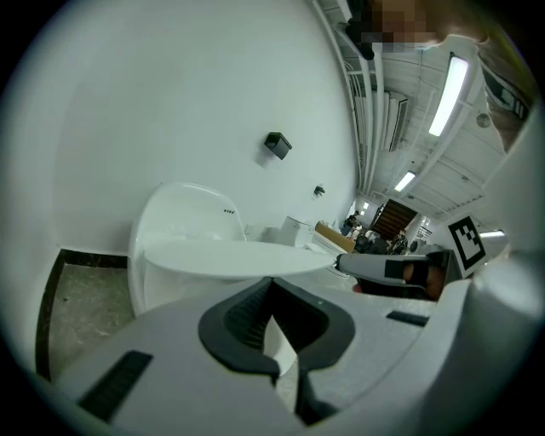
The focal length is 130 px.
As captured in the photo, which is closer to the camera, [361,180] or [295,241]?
[295,241]

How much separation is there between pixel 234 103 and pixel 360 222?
6207mm

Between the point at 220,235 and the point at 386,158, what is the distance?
400.9 centimetres

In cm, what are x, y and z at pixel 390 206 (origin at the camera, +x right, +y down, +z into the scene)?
(480.7, -37.3, 413.4)

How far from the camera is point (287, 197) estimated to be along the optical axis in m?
1.322

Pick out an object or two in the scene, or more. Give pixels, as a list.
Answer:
- lid [229, 256]

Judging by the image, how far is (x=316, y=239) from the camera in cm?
177.3

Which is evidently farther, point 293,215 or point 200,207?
point 293,215

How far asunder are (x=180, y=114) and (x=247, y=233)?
0.951 metres

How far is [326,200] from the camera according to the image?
7.449 ft

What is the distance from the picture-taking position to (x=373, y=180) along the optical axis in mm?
3754

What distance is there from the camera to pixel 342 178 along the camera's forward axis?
249.3 centimetres

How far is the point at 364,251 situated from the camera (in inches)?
164.10

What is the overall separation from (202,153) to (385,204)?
6.292 m

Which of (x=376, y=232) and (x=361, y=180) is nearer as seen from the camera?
(x=361, y=180)

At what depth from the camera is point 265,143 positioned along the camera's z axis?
2.719 feet

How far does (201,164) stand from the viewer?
2.001 ft

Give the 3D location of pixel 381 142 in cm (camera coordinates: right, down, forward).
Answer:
(213.9, -143.8, 186.9)
